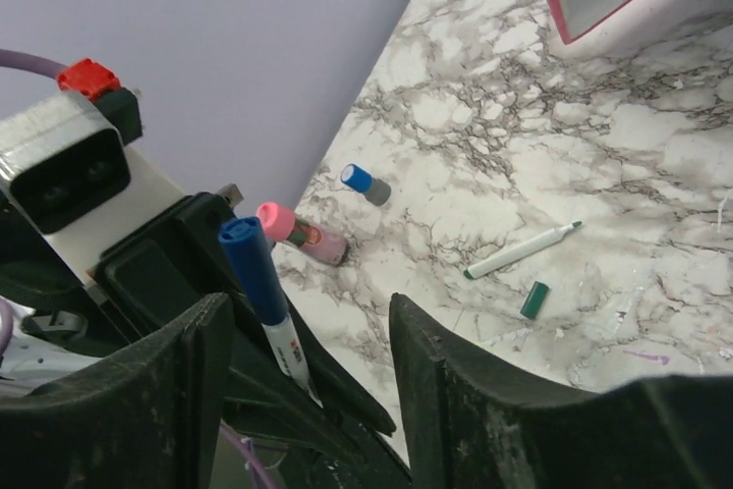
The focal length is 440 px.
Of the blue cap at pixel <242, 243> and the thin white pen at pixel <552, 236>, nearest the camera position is the blue cap.
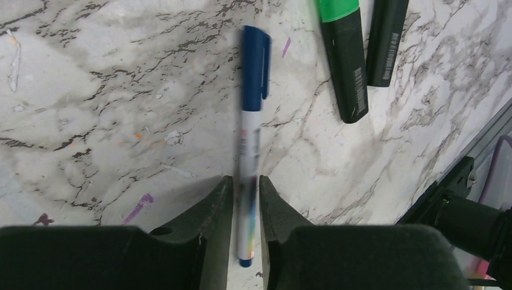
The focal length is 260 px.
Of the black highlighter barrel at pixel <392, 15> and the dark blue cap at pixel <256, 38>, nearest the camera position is the dark blue cap.
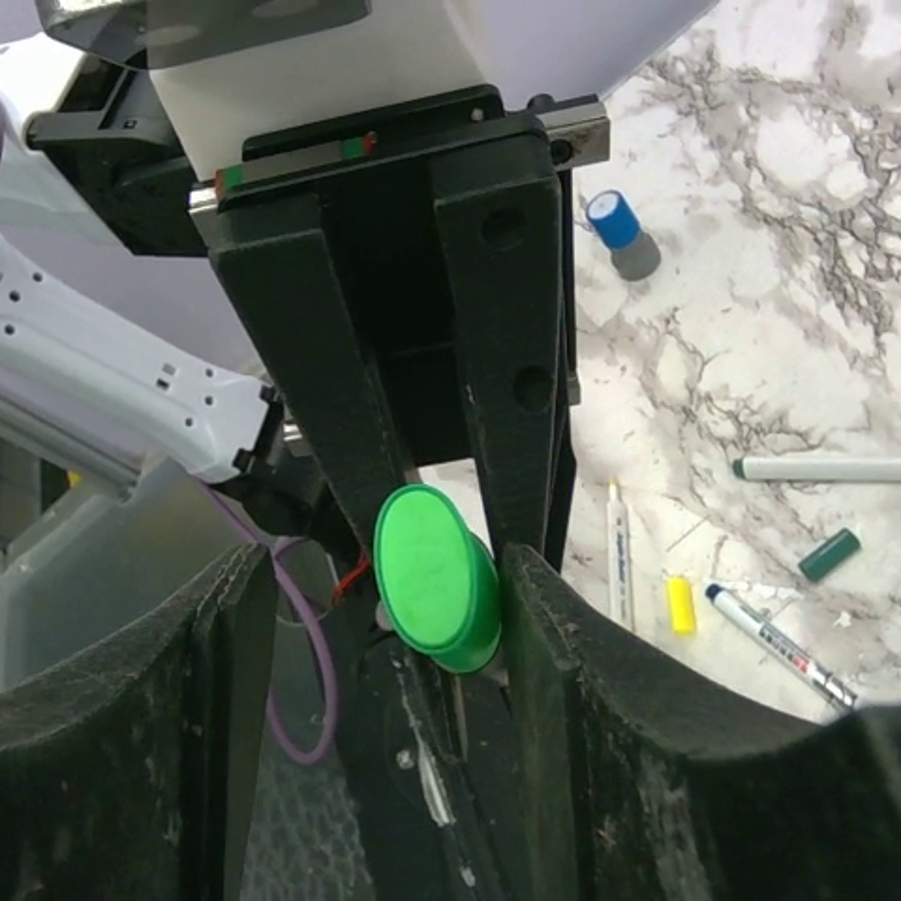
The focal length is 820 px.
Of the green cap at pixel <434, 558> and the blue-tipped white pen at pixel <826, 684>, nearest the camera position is the green cap.
